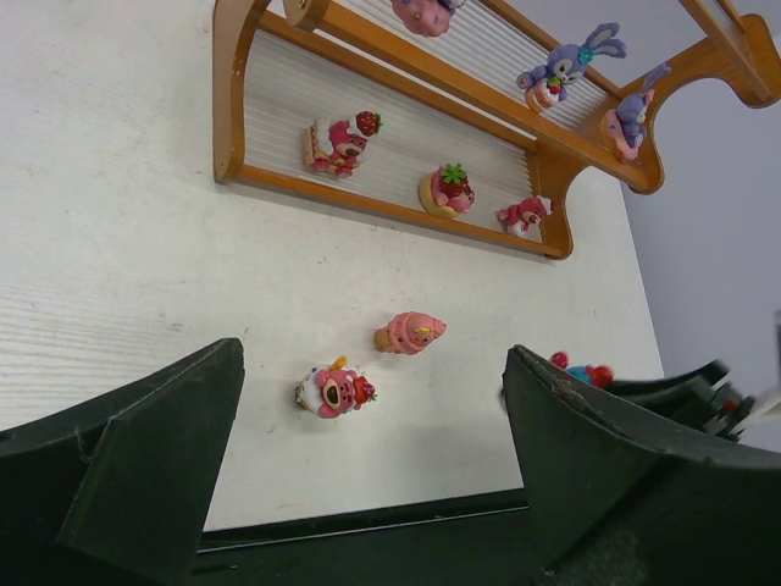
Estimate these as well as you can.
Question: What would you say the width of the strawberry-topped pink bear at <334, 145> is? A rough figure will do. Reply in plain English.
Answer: Best guess: 58 millimetres.

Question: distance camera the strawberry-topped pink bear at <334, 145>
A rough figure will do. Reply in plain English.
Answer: The strawberry-topped pink bear at <334, 145> sits about 426 millimetres away.

